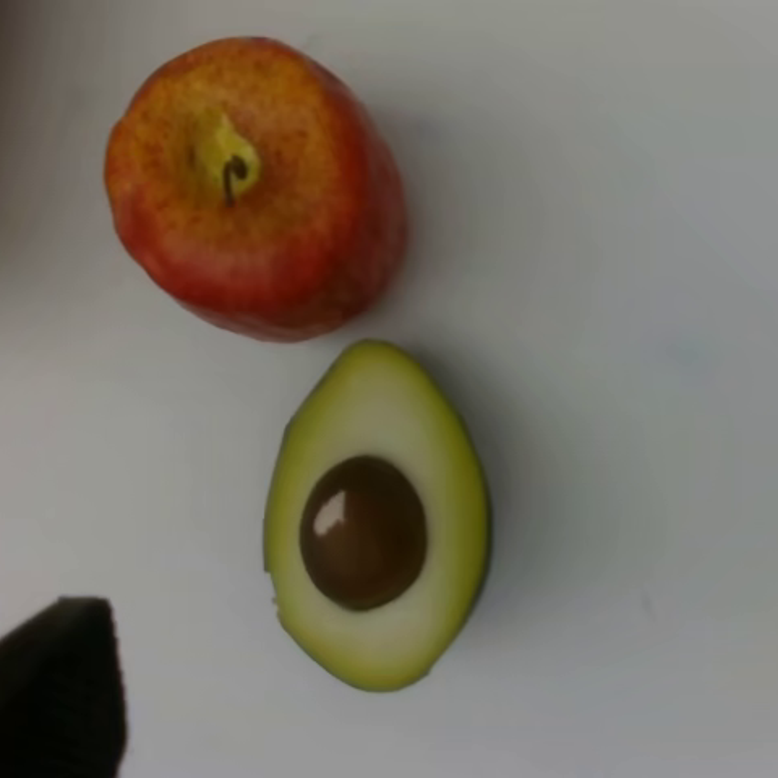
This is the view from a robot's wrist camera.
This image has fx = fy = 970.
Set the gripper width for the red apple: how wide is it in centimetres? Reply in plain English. I'd say 8.3 centimeters.
